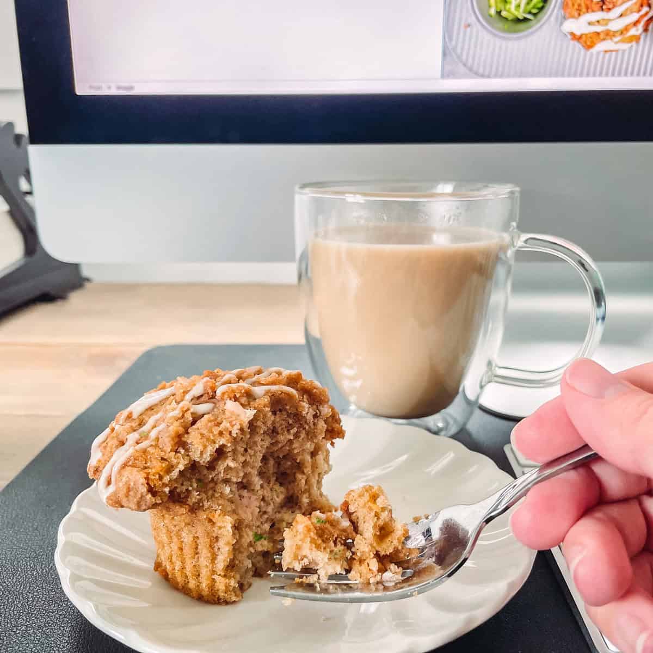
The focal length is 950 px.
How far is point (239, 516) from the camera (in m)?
0.287
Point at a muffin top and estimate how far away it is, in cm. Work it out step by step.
Position in the image: (193, 428)
Edge pixels: (89, 473), (314, 381)
Apparent size = sqrt((314 - 89)**2 + (473 - 381)**2) = 243 px
Actual size ~ 7.1 cm
Distance = focal length * actual size / apparent size = 950 * 7.1 / 243 = 27.8 cm
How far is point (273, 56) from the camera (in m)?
0.346
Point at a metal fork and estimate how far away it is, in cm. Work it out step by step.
Position in the image: (431, 545)
Edge pixels: (275, 595), (596, 456)
Apparent size = sqrt((596 - 275)**2 + (595 - 456)**2) = 350 px
Actual size ~ 9.9 cm
Distance = focal length * actual size / apparent size = 950 * 9.9 / 350 = 26.9 cm
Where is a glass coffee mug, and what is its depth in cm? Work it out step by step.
Position in the image: (418, 294)
Edge pixels: (300, 257), (593, 351)
Apparent size = sqrt((593 - 300)**2 + (351 - 257)**2) = 308 px
Actual size ~ 11.5 cm
Distance = focal length * actual size / apparent size = 950 * 11.5 / 308 = 35.5 cm
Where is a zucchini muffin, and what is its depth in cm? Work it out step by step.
Position in the image: (219, 470)
Edge pixels: (153, 525), (323, 388)
Apparent size = sqrt((323 - 153)**2 + (525 - 388)**2) = 218 px
Actual size ~ 6.4 cm
Distance = focal length * actual size / apparent size = 950 * 6.4 / 218 = 27.9 cm
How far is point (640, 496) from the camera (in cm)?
27.8
